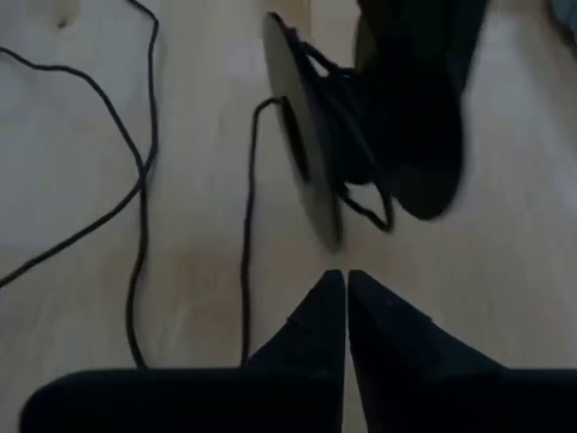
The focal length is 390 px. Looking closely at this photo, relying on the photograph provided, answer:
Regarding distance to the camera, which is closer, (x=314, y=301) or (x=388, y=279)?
(x=314, y=301)

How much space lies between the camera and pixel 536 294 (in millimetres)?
136

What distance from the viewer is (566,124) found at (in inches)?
7.00

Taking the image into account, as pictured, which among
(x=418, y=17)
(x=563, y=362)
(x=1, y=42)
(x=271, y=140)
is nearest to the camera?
(x=418, y=17)

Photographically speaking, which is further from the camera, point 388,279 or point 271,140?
point 271,140

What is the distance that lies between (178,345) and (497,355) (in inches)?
4.13

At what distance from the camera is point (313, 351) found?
0.203ft

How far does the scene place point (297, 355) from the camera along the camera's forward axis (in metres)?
0.06

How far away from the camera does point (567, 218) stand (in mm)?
152

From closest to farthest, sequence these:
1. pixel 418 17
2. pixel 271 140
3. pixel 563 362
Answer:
pixel 418 17 → pixel 563 362 → pixel 271 140

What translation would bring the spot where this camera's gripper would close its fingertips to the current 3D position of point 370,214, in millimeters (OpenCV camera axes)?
(16, -20, 44)

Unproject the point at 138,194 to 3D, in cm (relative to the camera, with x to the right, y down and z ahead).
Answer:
(-5.9, -0.9, 15.9)

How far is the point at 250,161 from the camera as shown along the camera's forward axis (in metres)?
0.17

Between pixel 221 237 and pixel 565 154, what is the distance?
0.506ft

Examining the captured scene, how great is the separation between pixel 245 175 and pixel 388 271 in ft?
0.23

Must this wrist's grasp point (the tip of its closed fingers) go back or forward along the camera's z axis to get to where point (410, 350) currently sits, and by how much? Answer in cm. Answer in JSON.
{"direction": "back", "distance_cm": 4.6}

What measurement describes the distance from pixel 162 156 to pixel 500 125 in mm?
153

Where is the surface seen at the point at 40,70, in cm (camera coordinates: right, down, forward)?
(-12.1, -7.1, 19.6)

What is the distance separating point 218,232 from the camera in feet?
0.49

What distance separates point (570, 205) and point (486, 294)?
2.32 inches

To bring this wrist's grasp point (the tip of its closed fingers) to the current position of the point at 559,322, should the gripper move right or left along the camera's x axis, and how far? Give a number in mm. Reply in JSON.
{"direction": "right", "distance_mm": 78}

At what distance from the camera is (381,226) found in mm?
150

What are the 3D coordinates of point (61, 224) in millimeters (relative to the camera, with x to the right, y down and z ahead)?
(-86, 3, 152)

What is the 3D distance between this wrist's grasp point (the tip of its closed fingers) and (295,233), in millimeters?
45

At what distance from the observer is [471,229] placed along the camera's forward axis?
150 millimetres
